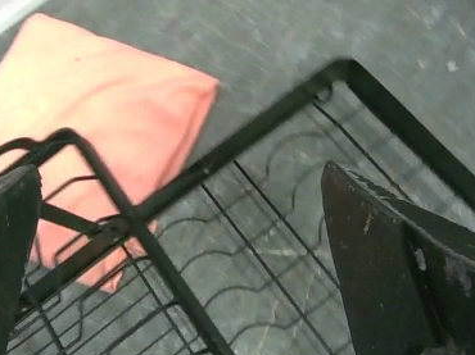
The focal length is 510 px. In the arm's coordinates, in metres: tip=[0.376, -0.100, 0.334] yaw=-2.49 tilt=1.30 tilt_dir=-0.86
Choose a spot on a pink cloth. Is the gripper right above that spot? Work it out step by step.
Pink cloth: at (140, 105)
Where the gripper would land: (269, 279)
Error right in the picture ≈ -0.111 m
Error up in the picture ≈ 0.164 m
Picture right, in the arm's axes = (cos(yaw), sin(yaw)) = (cos(-2.49), sin(-2.49)) = (-0.795, -0.606)
Picture up, in the arm's axes = (-sin(yaw), cos(yaw)) = (0.606, -0.795)
Move = error right × picture right + error up × picture up = -0.111 × (-0.795, -0.606) + 0.164 × (0.606, -0.795) = (0.188, -0.063) m
Goal = tip + move = (0.376, -0.100) + (0.188, -0.063) = (0.564, -0.163) m
Distance to move = √(0.188² + (-0.063)²) = 0.198 m
Lined up (within 0.02 m)? 0.198 ≥ 0.02, so no
